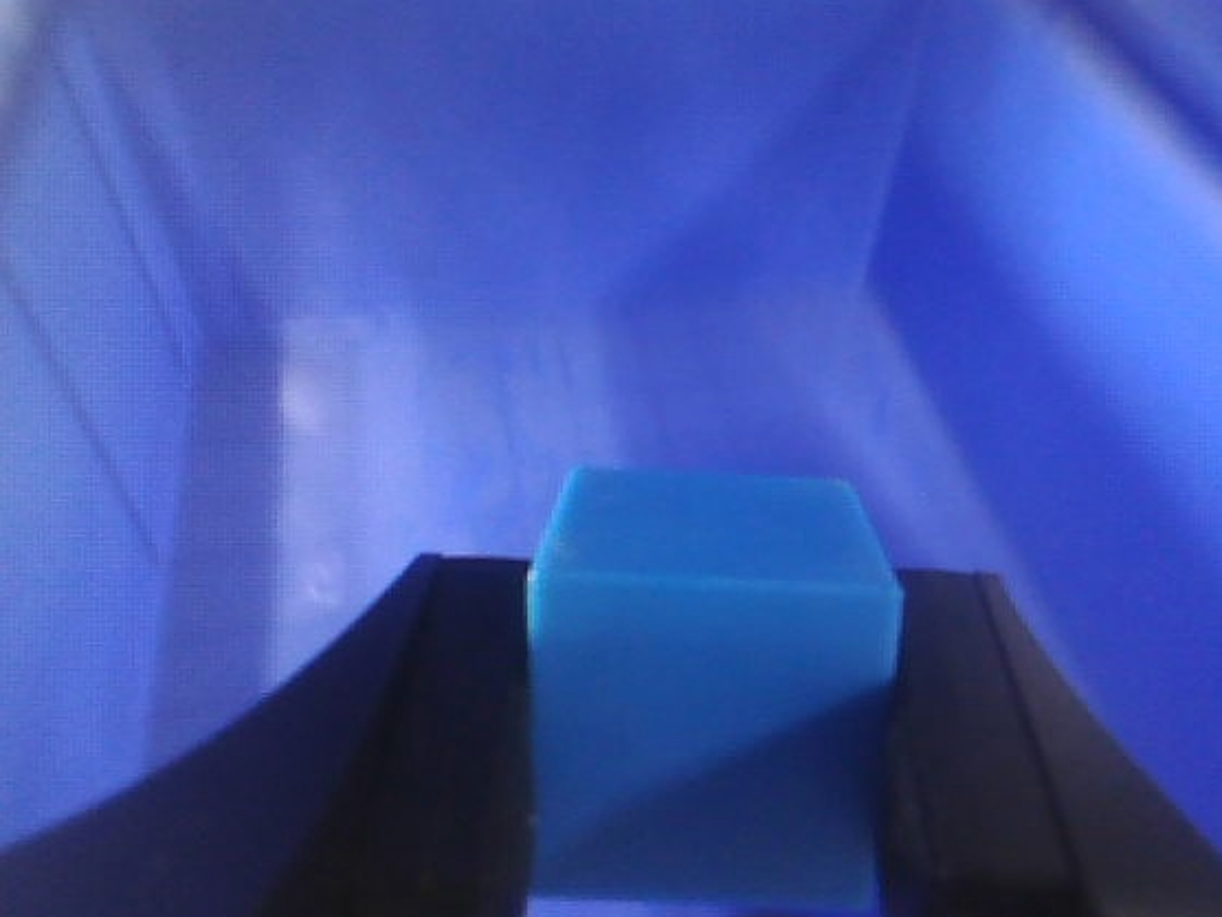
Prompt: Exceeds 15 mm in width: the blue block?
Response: Yes

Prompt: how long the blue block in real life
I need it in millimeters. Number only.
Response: 44

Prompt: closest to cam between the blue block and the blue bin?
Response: blue block

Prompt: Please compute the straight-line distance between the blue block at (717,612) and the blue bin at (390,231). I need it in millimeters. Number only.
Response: 384

